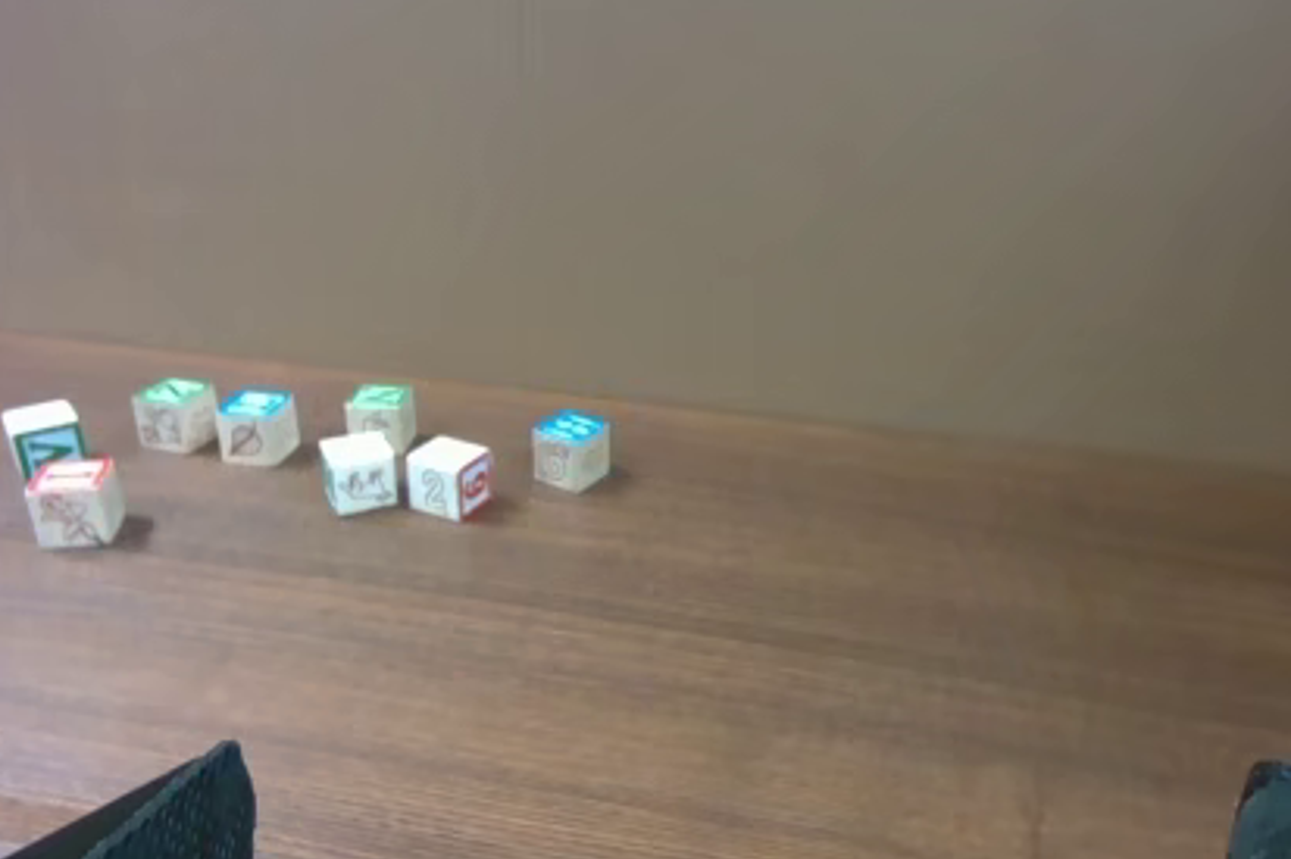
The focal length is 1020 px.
The z-distance from the camera to the pale wooden cube seen at column 451, row 466 is 496 mm.
The pale wooden cube seen at column 451, row 466 is roughly 39 mm across.
